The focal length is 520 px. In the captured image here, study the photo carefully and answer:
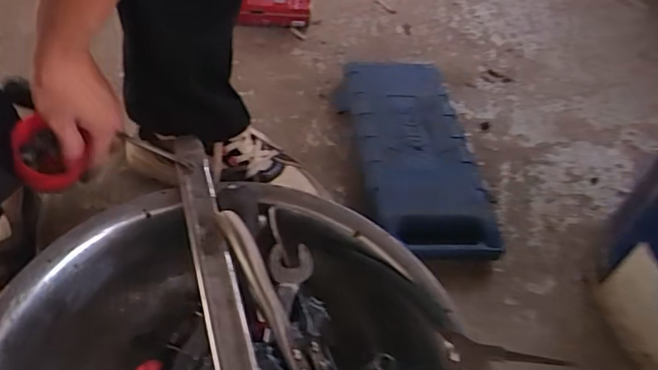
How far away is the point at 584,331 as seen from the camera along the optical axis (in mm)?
557

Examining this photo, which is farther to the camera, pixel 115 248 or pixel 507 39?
pixel 507 39

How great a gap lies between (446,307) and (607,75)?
616 millimetres

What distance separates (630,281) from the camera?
52.4 centimetres

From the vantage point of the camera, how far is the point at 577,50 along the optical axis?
2.991 ft

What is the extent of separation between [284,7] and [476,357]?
0.60 metres

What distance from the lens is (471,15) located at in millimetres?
913

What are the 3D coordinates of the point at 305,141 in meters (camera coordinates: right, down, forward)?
(-0.032, -0.058, 0.688)

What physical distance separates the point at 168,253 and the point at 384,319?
0.21 m

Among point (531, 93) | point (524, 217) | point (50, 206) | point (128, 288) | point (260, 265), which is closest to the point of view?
point (260, 265)

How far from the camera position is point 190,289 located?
20.06 inches

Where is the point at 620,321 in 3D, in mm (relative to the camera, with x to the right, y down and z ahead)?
(289, 135, 553)

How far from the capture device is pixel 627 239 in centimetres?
52.7

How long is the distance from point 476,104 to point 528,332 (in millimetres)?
333

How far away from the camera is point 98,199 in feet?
1.93

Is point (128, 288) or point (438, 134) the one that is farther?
point (438, 134)

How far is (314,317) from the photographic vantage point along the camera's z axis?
1.371 ft

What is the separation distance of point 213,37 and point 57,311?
0.28 metres

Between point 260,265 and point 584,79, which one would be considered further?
point 584,79

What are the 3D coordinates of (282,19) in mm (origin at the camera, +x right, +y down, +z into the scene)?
(-74, -260, 804)

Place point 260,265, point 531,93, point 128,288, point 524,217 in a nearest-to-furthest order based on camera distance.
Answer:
point 260,265 → point 128,288 → point 524,217 → point 531,93

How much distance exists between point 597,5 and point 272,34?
63.6cm

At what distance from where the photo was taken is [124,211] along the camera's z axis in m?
0.45
